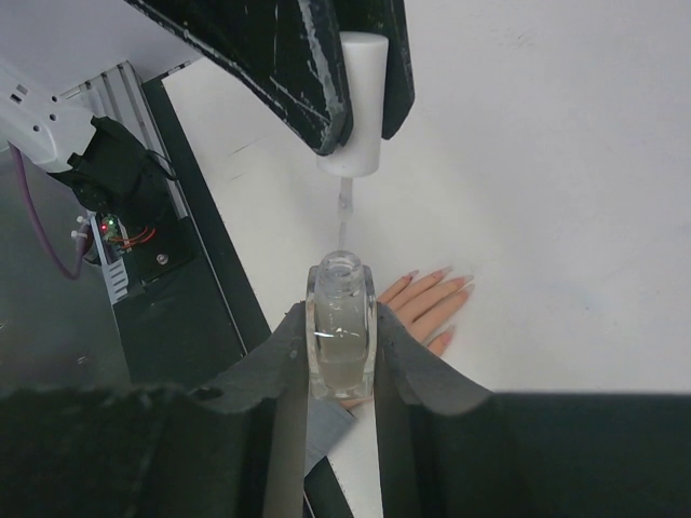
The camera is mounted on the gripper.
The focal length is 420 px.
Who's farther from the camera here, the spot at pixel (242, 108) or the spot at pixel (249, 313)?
The spot at pixel (242, 108).
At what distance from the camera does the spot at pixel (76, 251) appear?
~21.9 inches.
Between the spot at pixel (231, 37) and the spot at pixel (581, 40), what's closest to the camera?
The spot at pixel (231, 37).
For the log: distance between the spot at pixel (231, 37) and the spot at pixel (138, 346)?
~18.4 inches.
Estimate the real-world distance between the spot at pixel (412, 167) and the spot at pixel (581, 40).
~11.7 inches.
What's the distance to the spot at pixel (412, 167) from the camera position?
~20.7 inches.
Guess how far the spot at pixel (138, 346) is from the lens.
~19.1 inches.
